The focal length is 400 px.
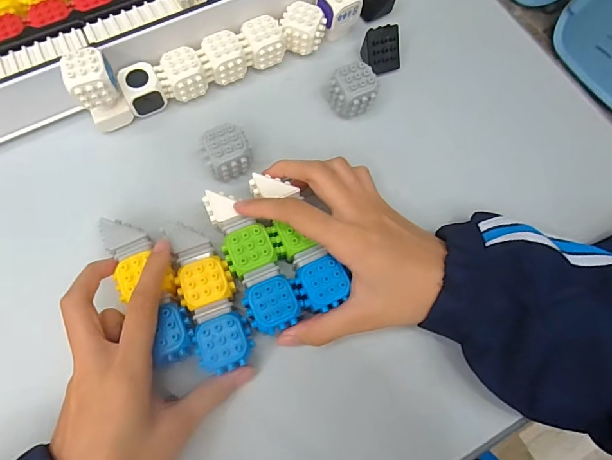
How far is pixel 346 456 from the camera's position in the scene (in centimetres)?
27.9

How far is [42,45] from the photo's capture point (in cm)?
28.4

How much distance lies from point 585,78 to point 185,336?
1353mm

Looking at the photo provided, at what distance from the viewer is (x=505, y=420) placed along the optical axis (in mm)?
285

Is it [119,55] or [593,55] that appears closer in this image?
[119,55]

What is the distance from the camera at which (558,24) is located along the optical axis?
1.17 metres

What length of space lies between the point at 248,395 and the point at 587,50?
133.5cm

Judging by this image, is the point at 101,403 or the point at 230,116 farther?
the point at 230,116

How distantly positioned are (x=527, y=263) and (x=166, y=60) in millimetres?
302

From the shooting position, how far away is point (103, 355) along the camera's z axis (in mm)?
222

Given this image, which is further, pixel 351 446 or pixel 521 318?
pixel 351 446

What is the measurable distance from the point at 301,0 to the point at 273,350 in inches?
11.59

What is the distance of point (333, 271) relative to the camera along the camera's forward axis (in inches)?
10.66

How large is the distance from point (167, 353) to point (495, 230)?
9.29 inches

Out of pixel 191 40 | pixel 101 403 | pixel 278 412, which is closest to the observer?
pixel 101 403

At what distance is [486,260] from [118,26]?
32.1 centimetres

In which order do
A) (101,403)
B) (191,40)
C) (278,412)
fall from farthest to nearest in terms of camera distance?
1. (191,40)
2. (278,412)
3. (101,403)

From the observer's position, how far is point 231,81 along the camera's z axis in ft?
1.10

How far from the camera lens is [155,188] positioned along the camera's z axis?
0.32 metres

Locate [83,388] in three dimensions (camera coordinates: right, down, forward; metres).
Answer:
(-0.124, 0.087, 0.214)

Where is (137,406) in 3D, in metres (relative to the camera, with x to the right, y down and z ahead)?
(-0.094, 0.097, 0.216)

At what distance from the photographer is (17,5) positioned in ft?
1.00

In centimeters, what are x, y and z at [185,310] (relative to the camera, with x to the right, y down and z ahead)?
(-8.1, 5.3, 26.0)
